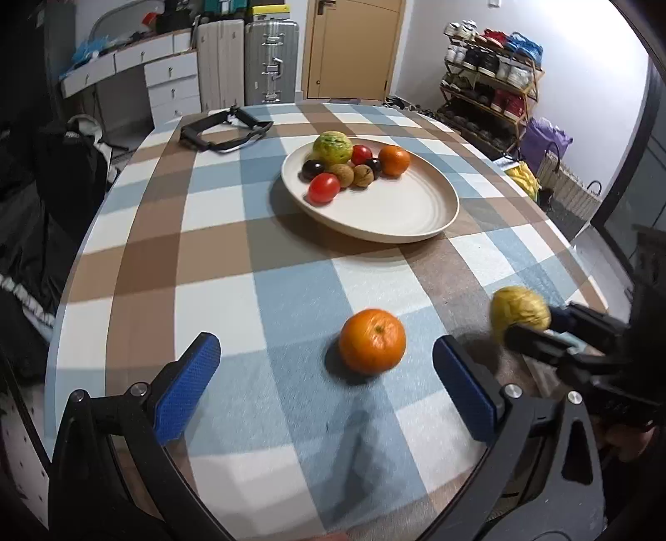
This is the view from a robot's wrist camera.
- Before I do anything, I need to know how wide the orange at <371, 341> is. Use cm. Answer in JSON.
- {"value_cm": 4.1}
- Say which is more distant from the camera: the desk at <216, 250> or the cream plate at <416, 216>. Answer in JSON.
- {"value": "cream plate"}
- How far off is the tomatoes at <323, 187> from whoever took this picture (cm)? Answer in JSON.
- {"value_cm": 24.3}
